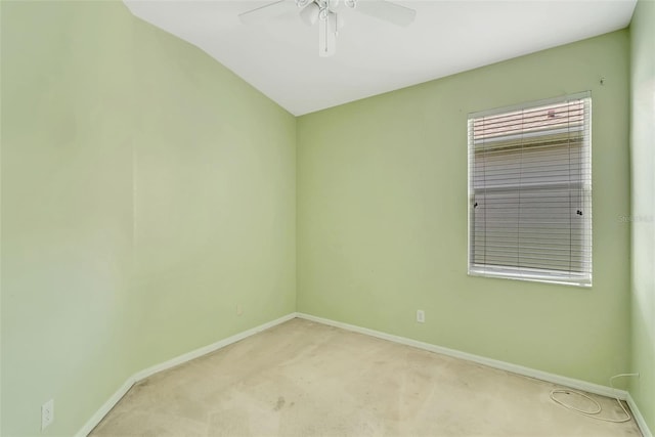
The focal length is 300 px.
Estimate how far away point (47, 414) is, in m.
1.454
